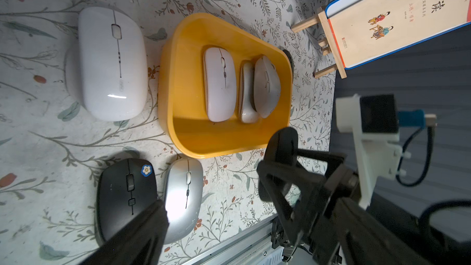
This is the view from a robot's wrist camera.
Would the silver mouse at (183,193) be too far for the gripper if its fingertips can move just 40cm? Answer yes or no.
no
Should the black mouse at (127,193) be moved right in order to line up with the stationary gripper? Answer yes or no.
yes
which way does the white mouse at (219,74) need to move to get to the black mouse at (127,193)? left or right?
left
quick one: in the image, would the silver mouse at (183,193) go down or up to get to the white mouse at (219,74)?
up
Direction in the image for moving the white mouse at (219,74) to the black mouse at (127,193)? Answer up or down.
down
